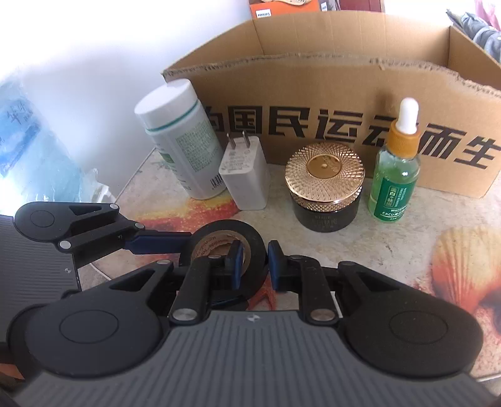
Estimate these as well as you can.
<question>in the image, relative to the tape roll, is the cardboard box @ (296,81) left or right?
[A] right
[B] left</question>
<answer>[A]</answer>
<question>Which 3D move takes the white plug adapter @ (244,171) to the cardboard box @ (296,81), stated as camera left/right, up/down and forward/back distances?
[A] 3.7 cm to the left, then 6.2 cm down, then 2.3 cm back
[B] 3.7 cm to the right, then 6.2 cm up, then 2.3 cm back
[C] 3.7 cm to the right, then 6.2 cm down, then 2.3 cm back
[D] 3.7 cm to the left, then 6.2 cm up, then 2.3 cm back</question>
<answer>[B]</answer>
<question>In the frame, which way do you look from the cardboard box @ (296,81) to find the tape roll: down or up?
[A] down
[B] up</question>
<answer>[A]</answer>
